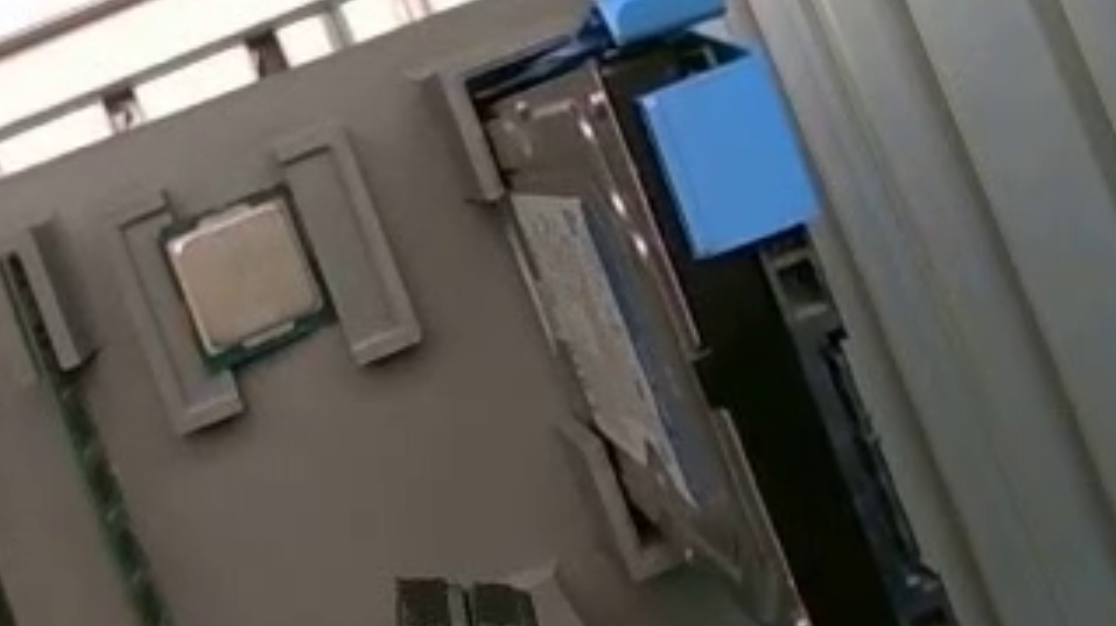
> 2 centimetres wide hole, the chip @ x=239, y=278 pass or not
no
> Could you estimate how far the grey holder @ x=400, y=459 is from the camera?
The grey holder @ x=400, y=459 sits 35.0 centimetres from the camera.
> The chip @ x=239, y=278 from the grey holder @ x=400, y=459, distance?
The actual distance between the chip @ x=239, y=278 and the grey holder @ x=400, y=459 is close to 6.2 centimetres.
